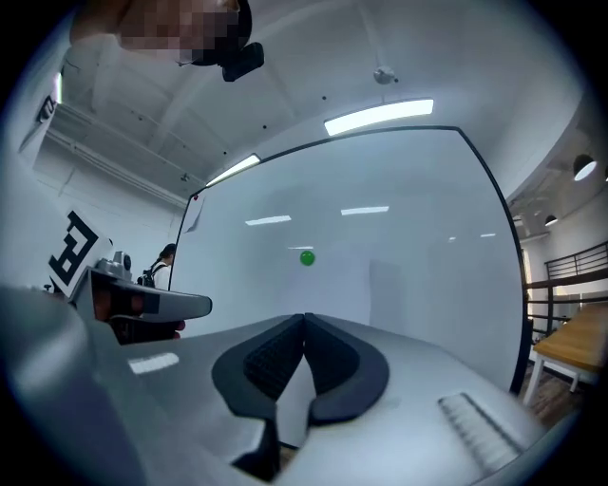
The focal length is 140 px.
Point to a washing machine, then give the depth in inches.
no washing machine in view
